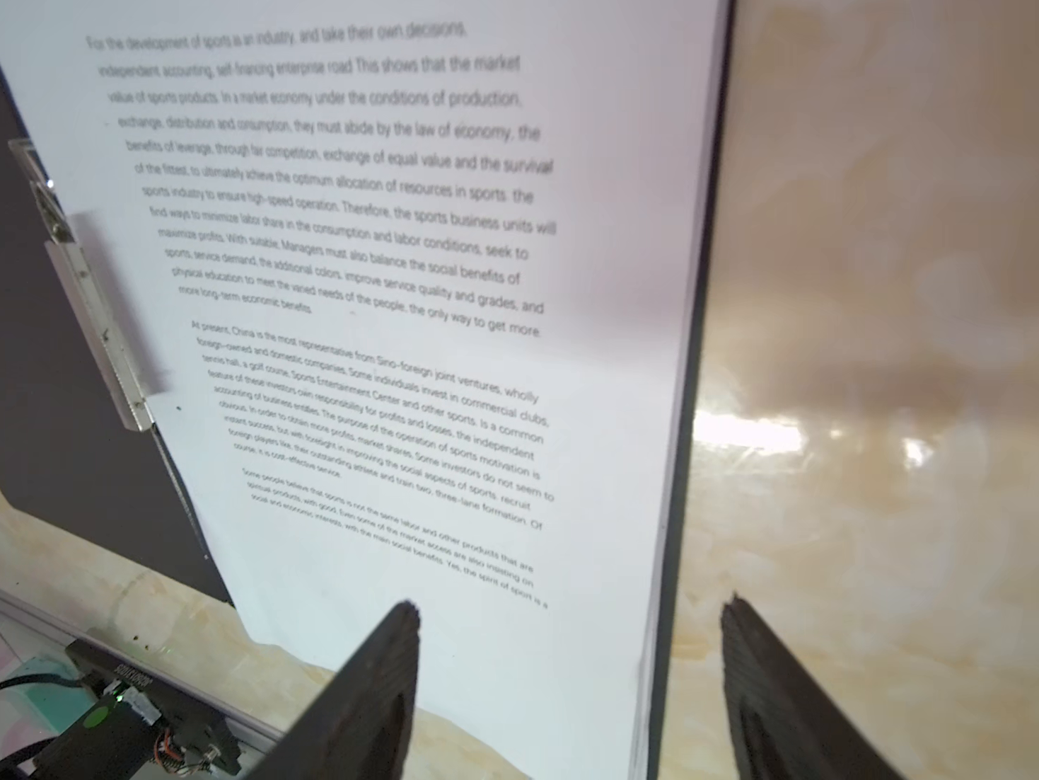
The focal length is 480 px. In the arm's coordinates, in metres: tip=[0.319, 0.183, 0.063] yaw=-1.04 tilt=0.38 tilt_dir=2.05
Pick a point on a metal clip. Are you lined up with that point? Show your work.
Metal clip: pixel (92, 312)
Spot straight below the gripper: (625, 471)
Gap right in the image ≈ -0.191 m
Gap up in the image ≈ 0.026 m
Image right, in the arm's axes = (cos(yaw), sin(yaw)) = (cos(-1.04), sin(-1.04)) = (0.506, -0.862)
Image up, in the arm's axes = (-sin(yaw), cos(yaw)) = (0.862, 0.506)
Move = gap right × image right + gap up × image up = -0.191 × (0.506, -0.862) + 0.026 × (0.862, 0.506) = (-0.074, 0.178) m
Goal = tip + move = (0.319, 0.183) + (-0.074, 0.178) = (0.245, 0.361) m
Length of the move = √((-0.074)² + 0.178²) = 0.193 m
Lined up (within 0.02 m)? 0.193 ≥ 0.02, so no
